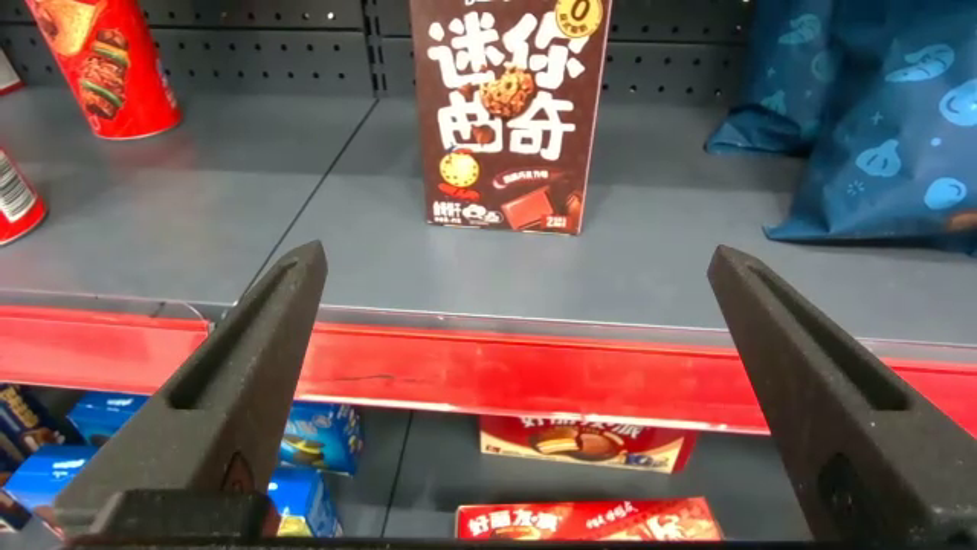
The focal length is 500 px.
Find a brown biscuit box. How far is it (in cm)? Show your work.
Pixel: (507, 54)
Edges: (420, 116), (594, 116)
Size in the image = 594 - 420 = 174 px
Physical size ≈ 9.0 cm
Depth = focal length · physical size / size in the image = 500 · 9.0 / 174 = 25.9 cm
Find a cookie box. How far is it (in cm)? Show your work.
Pixel: (615, 520)
Edges: (457, 518), (713, 518)
Size in the image = 713 - 457 = 256 px
Physical size ≈ 25.2 cm
Depth = focal length · physical size / size in the image = 500 · 25.2 / 256 = 49.2 cm
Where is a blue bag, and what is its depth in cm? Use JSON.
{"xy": [771, 124], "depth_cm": 37.5}
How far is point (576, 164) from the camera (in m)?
0.275
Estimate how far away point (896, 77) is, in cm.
25.8
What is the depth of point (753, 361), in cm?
10.5
